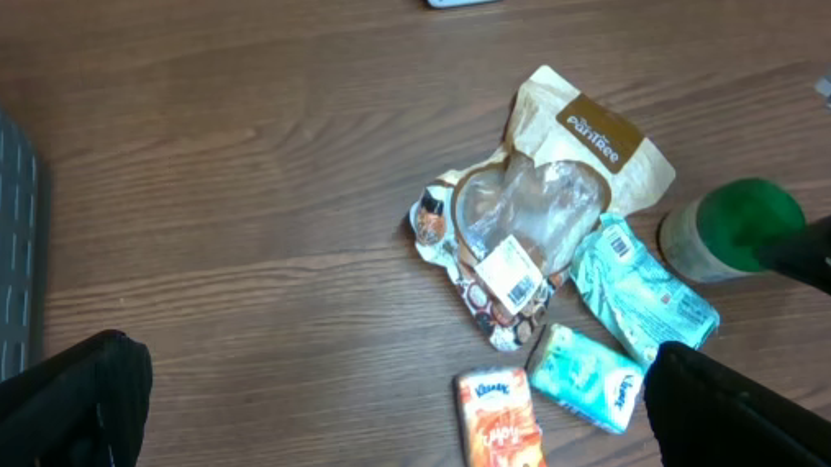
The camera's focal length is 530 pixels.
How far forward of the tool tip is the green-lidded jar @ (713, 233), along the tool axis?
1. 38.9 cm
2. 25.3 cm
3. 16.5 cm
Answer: 2. 25.3 cm
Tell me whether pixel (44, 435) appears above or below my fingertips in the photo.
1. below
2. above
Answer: 1. below
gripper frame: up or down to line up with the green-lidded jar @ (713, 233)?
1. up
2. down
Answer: 2. down
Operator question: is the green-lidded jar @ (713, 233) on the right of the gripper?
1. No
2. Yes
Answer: 2. Yes
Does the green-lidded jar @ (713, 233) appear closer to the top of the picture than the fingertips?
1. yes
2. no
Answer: 1. yes
